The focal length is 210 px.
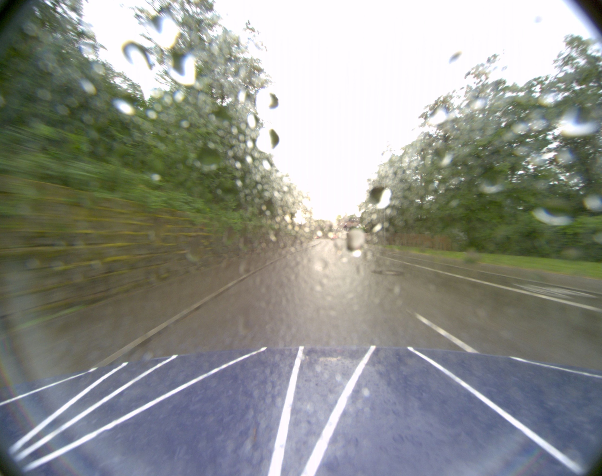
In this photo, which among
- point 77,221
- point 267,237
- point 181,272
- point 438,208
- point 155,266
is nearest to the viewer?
point 77,221

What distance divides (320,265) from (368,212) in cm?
2820

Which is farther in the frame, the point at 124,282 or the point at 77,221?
the point at 124,282

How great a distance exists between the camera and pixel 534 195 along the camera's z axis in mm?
18769

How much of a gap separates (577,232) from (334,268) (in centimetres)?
1257

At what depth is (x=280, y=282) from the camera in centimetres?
784

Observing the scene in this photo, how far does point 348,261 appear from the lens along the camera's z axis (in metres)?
15.2

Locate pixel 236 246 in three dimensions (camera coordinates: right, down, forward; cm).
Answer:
(-436, 43, 1406)

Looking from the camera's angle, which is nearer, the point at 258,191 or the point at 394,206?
the point at 258,191

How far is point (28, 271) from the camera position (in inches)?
151

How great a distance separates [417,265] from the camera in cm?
1291

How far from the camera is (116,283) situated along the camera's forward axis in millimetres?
5456

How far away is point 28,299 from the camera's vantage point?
381 centimetres

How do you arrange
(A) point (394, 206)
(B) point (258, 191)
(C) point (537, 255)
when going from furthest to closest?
(A) point (394, 206), (B) point (258, 191), (C) point (537, 255)

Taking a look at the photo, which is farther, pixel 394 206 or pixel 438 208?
pixel 394 206

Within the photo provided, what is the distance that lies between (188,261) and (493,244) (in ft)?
65.7

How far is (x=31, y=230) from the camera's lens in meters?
4.13

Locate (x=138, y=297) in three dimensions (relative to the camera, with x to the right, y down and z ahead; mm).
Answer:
(-4487, 1567, 5796)

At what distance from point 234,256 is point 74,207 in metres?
8.49

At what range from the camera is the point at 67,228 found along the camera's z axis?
4810mm

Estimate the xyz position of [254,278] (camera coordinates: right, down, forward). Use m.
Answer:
(-1.99, 1.57, 8.78)

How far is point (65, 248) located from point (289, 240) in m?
25.0

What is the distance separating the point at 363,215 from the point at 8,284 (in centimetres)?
3883
